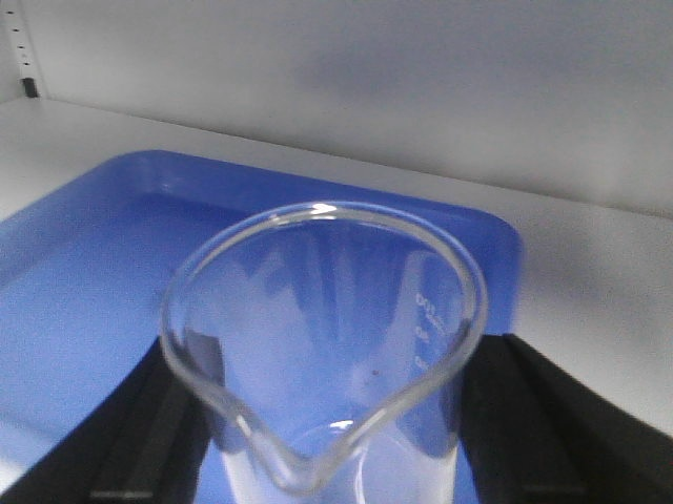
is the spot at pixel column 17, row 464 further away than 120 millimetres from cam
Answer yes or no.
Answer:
Yes.
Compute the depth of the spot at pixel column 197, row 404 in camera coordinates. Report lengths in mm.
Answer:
89 millimetres.
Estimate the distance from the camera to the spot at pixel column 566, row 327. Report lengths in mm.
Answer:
327 millimetres.
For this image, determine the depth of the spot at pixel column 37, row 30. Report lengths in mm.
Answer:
603 millimetres.
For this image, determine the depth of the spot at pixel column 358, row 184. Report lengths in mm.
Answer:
492 millimetres.
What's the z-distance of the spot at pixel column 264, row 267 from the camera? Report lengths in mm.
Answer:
126 millimetres.
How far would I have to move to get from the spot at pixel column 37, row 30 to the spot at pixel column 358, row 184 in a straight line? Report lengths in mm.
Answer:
426 millimetres.
